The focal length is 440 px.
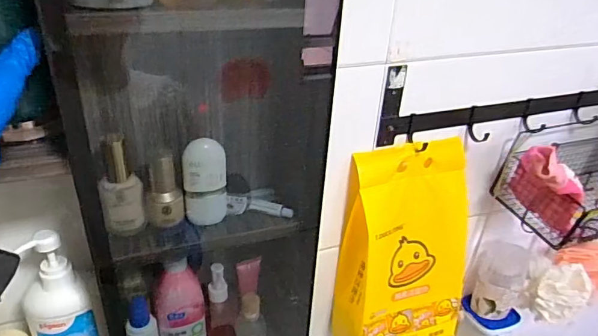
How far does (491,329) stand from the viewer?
0.903 metres

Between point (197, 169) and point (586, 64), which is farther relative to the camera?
point (586, 64)

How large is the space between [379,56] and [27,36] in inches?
17.20

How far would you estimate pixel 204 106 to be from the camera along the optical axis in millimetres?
513

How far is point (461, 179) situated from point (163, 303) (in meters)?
0.493

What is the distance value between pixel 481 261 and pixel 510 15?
558mm

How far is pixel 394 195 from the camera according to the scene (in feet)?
2.304

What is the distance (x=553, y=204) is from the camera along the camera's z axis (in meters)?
0.736

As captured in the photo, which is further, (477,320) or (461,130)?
(477,320)

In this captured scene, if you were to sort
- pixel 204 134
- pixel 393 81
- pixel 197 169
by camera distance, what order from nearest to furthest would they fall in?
pixel 197 169 < pixel 204 134 < pixel 393 81

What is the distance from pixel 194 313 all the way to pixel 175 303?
30mm

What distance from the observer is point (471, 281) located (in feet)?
3.029

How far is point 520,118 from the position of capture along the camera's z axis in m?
0.778

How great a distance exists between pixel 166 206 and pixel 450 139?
485 millimetres

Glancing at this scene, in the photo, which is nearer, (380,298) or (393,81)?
(393,81)

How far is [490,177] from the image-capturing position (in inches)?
32.26

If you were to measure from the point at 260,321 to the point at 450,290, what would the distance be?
350mm

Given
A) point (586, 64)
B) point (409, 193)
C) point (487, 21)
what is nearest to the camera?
point (409, 193)

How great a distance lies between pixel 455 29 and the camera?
1.166 m

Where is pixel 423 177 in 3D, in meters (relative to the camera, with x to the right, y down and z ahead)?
(0.192, 0.016, 0.715)

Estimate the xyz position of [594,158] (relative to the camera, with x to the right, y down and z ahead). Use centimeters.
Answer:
(57.3, -1.5, 92.2)

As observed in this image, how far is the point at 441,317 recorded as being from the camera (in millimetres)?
780

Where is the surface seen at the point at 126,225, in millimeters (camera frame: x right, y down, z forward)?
(-188, 62, 465)
